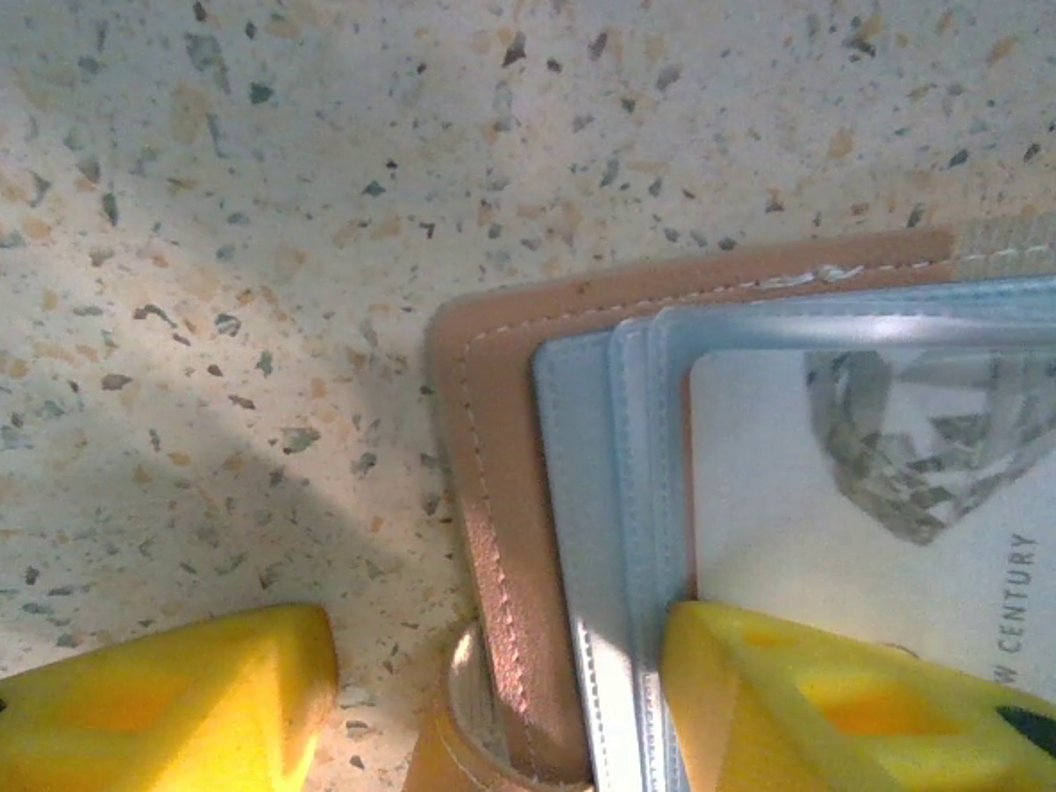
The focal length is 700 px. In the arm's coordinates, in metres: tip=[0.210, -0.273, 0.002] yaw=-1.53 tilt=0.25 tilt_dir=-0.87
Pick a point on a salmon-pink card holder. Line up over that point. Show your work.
Salmon-pink card holder: pixel (496, 486)
Spot straight below the gripper: (494, 632)
Offset right in the image ≈ 0.000 m
Offset up in the image ≈ 0.023 m
Image right, in the arm's axes = (cos(yaw), sin(yaw)) = (cos(-1.53), sin(-1.53)) = (0.041, -0.999)
Image up, in the arm's axes = (-sin(yaw), cos(yaw)) = (0.999, 0.041)
Move = offset right × image right + offset up × image up = 0.000 × (0.041, -0.999) + 0.023 × (0.999, 0.041) = (0.023, 0.001) m
New position = tip + move = (0.210, -0.273) + (0.023, 0.001) = (0.233, -0.272) m
Distance to move = √(0.023² + 0.001²) = 0.023 m
Already lined up (within 0.02 m)? 0.023 ≥ 0.02, so no
